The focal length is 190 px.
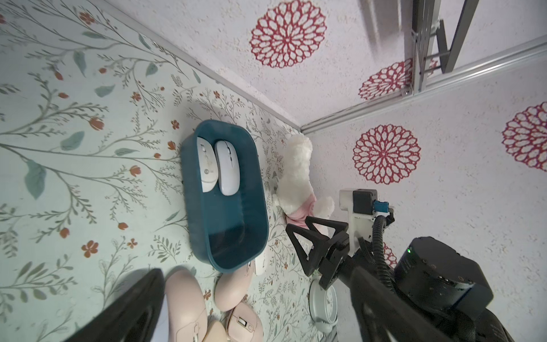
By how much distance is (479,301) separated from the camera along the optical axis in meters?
0.183

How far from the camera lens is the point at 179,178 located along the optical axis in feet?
1.087

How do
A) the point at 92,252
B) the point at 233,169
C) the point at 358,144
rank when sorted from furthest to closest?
the point at 358,144
the point at 233,169
the point at 92,252

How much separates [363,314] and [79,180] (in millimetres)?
310

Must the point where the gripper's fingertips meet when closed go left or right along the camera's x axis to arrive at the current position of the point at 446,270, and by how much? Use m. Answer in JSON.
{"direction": "right", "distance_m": 0.197}

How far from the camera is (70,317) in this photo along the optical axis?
0.661 ft

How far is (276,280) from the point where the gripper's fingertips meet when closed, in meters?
0.449

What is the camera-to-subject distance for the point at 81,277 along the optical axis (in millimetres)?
218

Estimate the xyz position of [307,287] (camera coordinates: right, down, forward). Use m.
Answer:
(0.150, 0.349, 0.600)

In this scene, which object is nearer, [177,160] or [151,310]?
[151,310]

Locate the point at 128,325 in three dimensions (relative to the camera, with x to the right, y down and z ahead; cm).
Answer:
(-4.7, 5.2, 6.8)

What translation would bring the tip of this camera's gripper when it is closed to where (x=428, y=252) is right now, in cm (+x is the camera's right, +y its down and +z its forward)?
(19.5, 3.9, 12.5)

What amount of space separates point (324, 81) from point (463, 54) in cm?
36.0

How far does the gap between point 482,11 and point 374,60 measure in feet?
0.649

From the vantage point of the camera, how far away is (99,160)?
9.93 inches

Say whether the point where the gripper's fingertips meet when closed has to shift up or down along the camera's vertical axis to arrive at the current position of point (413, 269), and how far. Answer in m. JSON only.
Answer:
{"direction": "down", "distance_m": 0.054}

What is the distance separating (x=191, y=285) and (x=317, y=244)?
0.203 meters

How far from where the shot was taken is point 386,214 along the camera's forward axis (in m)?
0.287

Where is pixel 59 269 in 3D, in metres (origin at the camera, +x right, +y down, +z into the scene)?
(-0.217, 0.102, 0.206)

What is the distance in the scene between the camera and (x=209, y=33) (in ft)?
1.291

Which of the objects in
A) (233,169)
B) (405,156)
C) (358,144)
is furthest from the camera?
(358,144)

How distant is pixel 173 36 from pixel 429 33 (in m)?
0.525

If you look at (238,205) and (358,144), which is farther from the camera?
(358,144)

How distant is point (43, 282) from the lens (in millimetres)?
196

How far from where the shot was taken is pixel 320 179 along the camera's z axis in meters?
0.845

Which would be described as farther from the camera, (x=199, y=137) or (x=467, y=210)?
(x=467, y=210)

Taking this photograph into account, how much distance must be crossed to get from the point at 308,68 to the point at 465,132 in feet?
1.657
